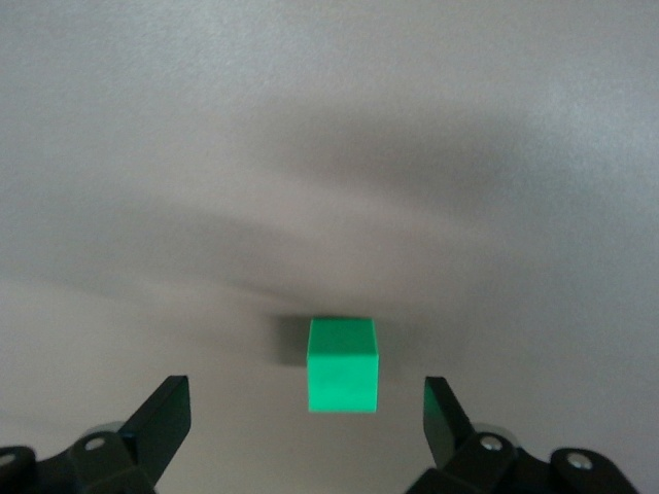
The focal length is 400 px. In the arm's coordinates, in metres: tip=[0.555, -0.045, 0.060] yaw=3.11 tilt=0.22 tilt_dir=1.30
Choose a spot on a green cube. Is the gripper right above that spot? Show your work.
Green cube: pixel (342, 354)
Going straight down, the gripper lands at: (312, 372)
Offset right in the picture: about 0.014 m
Offset up in the picture: about 0.008 m
Picture right, in the arm's axes = (cos(yaw), sin(yaw)) = (cos(3.11), sin(3.11)) = (-1.000, 0.032)
Picture up, in the arm's axes = (-sin(yaw), cos(yaw)) = (-0.032, -1.000)
Move = offset right * picture right + offset up * picture up = 0.014 * (-1.000, 0.032) + 0.008 * (-0.032, -1.000) = (-0.014, -0.008) m
New position = tip + move = (0.555, -0.045) + (-0.014, -0.008) = (0.541, -0.053) m
Distance to move = sqrt((-0.014)^2 + (-0.008)^2) = 0.016 m
Lined up (within 0.02 m)? 0.016 < 0.02, so yes
